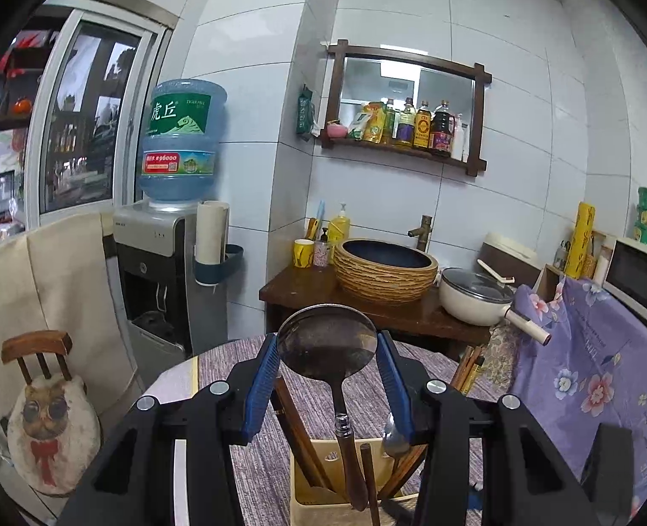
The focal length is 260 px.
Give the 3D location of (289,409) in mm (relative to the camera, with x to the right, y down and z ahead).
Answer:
(-26, 110, 174)

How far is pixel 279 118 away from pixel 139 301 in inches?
30.85

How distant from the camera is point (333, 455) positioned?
20.3cm

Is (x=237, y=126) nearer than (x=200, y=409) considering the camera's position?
No

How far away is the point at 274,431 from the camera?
0.34 meters

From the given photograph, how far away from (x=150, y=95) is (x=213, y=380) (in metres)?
0.97

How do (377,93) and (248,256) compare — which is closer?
(248,256)

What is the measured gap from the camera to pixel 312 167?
1144 mm

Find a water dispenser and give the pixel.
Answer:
(165, 258)

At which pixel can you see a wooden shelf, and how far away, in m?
(409, 151), 0.953 m

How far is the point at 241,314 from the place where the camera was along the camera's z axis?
0.96 metres

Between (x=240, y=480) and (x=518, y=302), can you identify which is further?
(x=518, y=302)

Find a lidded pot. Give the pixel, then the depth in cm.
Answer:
(475, 295), 69.2 cm

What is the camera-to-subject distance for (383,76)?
95.0cm

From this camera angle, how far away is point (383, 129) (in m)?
0.95

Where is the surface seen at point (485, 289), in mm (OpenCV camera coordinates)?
(531, 82, 732)

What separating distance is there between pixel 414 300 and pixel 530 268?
54.1 cm

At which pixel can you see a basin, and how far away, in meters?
(385, 268), 0.761 meters

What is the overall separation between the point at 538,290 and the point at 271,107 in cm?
148.8

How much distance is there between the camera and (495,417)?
0.06m

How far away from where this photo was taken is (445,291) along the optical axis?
0.79 metres
